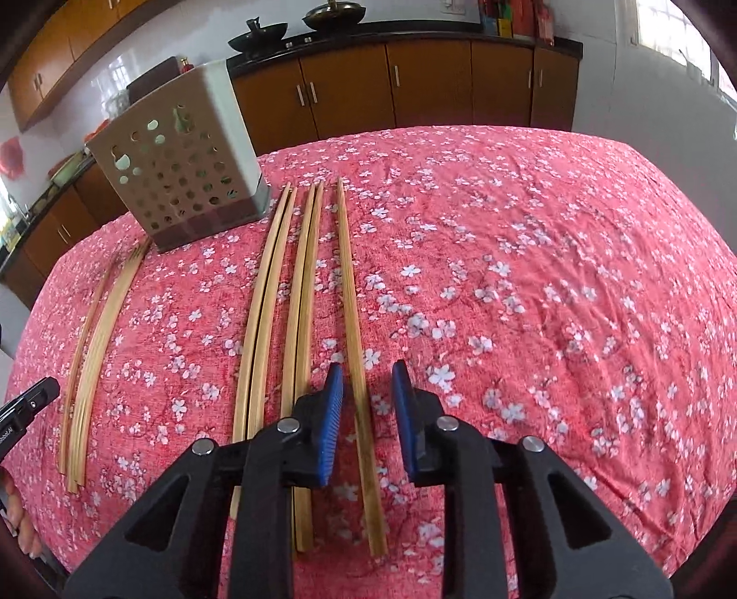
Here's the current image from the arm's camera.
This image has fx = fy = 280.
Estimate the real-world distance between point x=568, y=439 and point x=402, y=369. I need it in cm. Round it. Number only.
9
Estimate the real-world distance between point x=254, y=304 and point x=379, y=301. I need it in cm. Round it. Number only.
8
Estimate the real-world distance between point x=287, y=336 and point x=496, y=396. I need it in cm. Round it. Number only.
11
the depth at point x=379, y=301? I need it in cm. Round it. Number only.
16
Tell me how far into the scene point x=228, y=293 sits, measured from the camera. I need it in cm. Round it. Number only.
18
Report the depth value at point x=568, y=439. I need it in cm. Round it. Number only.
9
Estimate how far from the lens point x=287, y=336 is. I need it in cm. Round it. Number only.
15
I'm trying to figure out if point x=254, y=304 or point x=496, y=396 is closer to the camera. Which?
point x=496, y=396
